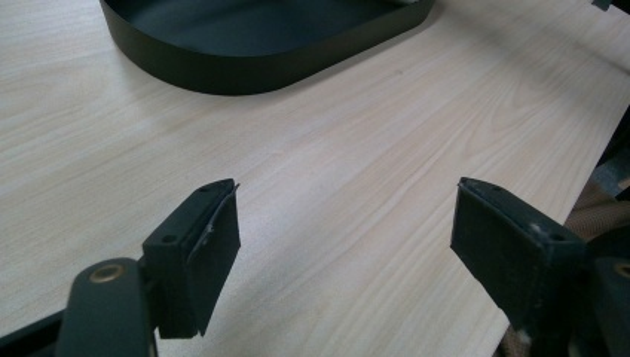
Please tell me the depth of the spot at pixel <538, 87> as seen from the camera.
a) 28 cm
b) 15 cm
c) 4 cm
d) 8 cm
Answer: a
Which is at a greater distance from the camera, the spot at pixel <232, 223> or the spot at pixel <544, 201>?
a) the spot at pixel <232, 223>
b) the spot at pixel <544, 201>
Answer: b
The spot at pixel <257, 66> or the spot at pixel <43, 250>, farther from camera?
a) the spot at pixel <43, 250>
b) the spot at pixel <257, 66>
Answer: b
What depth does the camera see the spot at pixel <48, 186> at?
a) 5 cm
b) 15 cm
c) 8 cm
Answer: b
